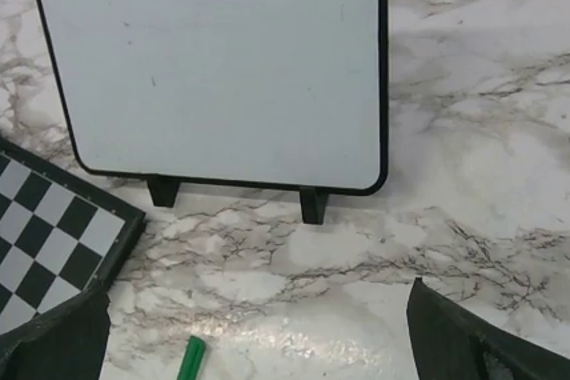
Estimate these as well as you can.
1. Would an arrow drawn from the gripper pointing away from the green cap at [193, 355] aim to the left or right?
Right
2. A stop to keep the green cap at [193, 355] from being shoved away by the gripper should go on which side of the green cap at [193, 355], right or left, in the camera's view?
Left
